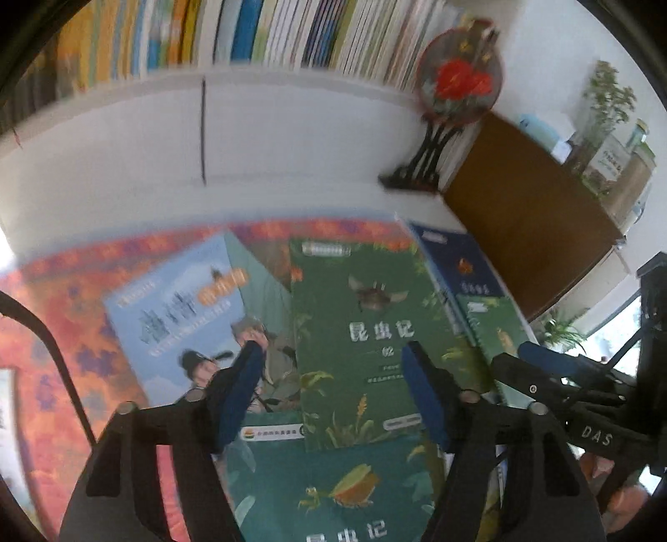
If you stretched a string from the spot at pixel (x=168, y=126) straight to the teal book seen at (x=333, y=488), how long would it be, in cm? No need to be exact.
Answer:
Approx. 45 centimeters.
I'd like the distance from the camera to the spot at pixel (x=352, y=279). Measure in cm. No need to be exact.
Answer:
Approx. 27 centimeters.
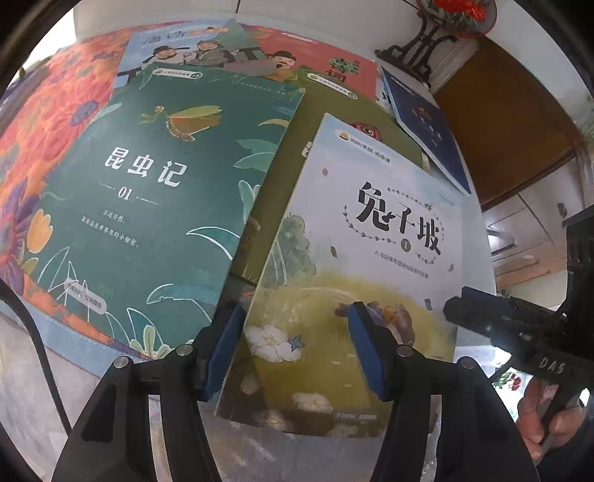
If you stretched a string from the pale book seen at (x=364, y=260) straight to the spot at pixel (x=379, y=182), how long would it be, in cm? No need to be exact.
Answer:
Approx. 7 centimeters.
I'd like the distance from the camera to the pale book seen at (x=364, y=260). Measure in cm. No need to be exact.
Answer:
Approx. 14 centimeters.
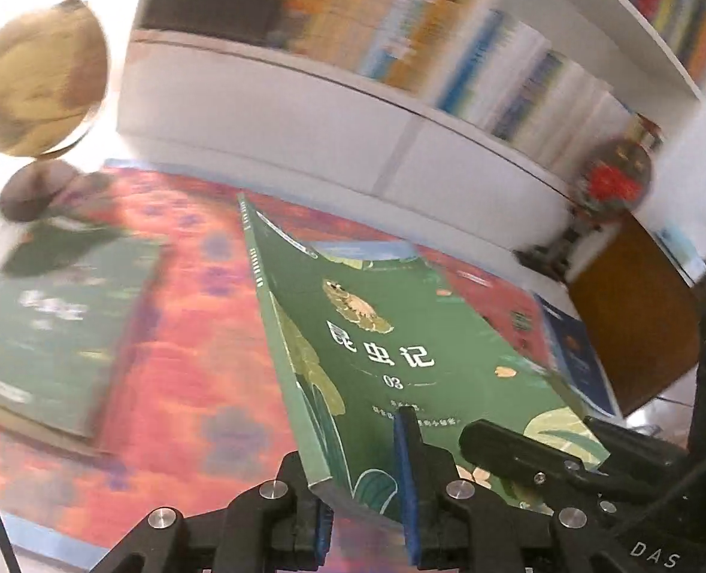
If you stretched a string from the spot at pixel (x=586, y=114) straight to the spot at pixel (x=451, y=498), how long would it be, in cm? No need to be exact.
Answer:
Approx. 74 centimeters.
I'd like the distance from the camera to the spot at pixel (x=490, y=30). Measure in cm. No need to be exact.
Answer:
Approx. 46 centimeters.
